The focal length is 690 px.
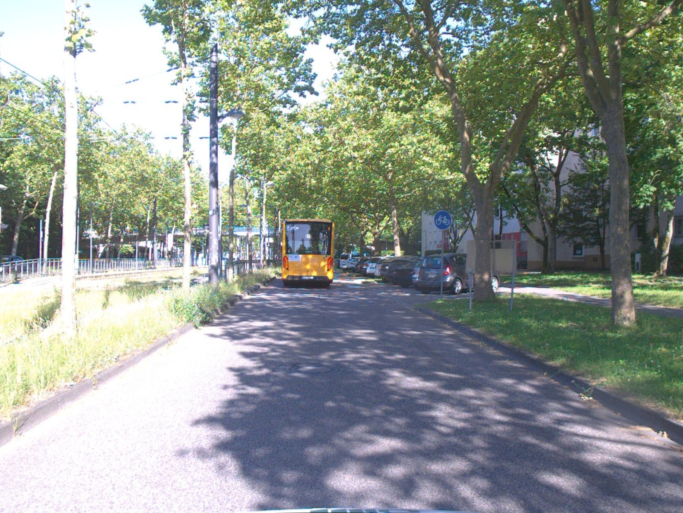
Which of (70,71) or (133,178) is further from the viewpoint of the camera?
(133,178)

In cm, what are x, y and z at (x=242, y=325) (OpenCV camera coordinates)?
(-210, 140, 1462)

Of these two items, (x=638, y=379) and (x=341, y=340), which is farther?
(x=341, y=340)

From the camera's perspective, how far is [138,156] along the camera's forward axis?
52.1m

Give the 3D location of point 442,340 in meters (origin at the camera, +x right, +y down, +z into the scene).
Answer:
(1.83, 1.44, 12.46)

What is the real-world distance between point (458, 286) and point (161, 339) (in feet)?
59.7

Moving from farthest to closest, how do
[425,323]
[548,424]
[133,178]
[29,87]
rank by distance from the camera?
1. [133,178]
2. [29,87]
3. [425,323]
4. [548,424]

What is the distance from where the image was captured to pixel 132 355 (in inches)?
366

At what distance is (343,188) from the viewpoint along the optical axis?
5454 centimetres

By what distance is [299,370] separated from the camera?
9.13m

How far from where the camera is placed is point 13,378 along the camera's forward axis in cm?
639

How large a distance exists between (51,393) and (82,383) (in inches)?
29.7

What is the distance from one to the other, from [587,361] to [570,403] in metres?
1.52

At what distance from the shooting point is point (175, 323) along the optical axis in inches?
501

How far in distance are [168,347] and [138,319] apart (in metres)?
0.66

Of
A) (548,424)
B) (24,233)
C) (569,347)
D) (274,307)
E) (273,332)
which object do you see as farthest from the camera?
(24,233)

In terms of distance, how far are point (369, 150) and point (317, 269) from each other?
10.8 metres

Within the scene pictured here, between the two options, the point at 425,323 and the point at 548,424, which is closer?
the point at 548,424

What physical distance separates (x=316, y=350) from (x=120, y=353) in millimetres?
3214

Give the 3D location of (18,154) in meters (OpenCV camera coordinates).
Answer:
(-18.67, -5.61, 39.52)

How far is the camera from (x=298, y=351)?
10.8 meters

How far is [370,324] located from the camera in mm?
15166

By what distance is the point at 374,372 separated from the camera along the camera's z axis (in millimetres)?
9064
